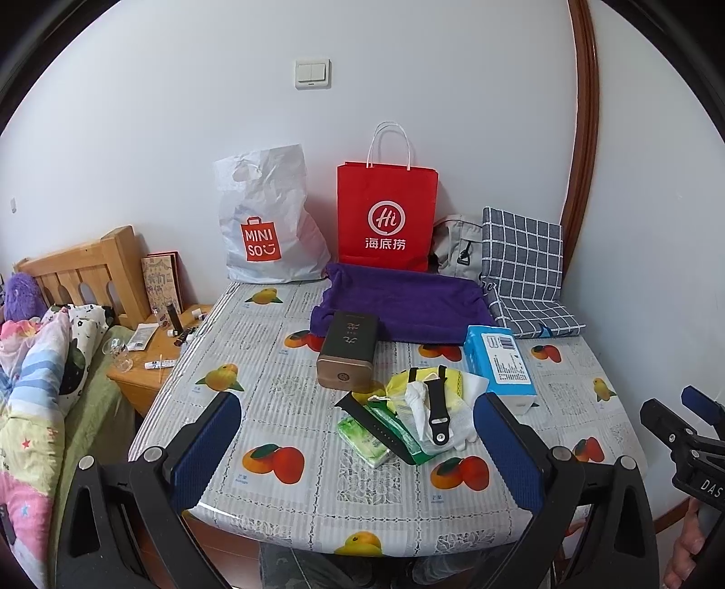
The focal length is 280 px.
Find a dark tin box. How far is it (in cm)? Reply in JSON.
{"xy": [347, 356], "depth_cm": 39.3}
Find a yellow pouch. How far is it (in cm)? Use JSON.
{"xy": [453, 381], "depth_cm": 35.5}
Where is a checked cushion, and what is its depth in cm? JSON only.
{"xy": [526, 272], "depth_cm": 60.3}
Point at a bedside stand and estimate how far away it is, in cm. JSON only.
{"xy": [150, 358], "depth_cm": 64.9}
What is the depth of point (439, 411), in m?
0.34
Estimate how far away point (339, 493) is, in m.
0.29
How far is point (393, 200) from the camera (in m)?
0.59
